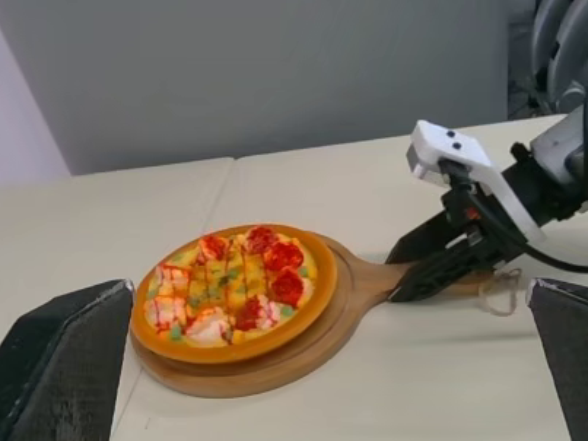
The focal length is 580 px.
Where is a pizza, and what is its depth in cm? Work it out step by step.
Pixel: (232, 286)
Opposite edges: (143, 305), (319, 272)
Apparent span = √((319 - 143)² + (305 - 272)²) = 179 px
True span ≈ 14.3 cm
Distance from the camera = focal length · true span / apparent span = 580 · 14.3 / 179 = 46.3 cm
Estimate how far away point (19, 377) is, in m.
0.065
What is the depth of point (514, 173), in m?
0.391
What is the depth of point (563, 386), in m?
0.093
